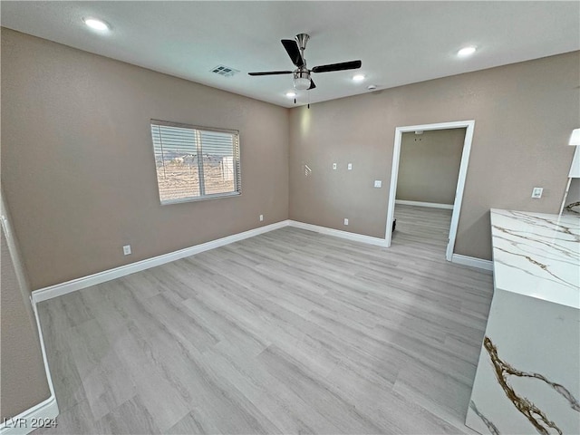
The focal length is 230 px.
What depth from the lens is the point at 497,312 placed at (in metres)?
1.18

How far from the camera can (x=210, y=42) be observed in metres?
2.33

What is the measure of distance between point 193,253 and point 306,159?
2.98 m

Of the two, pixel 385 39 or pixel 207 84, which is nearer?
pixel 385 39

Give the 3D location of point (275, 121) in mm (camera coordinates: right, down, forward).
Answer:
(-298, -2028, 4867)

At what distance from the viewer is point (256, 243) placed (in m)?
4.40

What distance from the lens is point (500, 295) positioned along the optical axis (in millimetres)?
1157

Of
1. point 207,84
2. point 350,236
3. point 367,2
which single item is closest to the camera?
point 367,2

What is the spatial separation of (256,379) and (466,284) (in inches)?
111

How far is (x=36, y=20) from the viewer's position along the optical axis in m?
1.99

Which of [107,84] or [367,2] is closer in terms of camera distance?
[367,2]

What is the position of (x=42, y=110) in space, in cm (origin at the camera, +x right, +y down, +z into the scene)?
(-254, -110, 235)

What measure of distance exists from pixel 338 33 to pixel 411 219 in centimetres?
521

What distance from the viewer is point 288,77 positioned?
321cm

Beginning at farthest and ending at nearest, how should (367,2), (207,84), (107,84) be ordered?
(207,84) > (107,84) > (367,2)

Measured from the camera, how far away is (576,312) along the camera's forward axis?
1.00m

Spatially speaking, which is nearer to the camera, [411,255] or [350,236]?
[411,255]

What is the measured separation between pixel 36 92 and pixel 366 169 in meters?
4.43

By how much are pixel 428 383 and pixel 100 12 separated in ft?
12.5

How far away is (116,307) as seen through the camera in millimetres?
2422

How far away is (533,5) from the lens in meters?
1.76

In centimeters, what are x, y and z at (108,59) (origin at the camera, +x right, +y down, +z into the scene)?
(-212, -185, 268)

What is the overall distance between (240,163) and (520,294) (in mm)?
4059
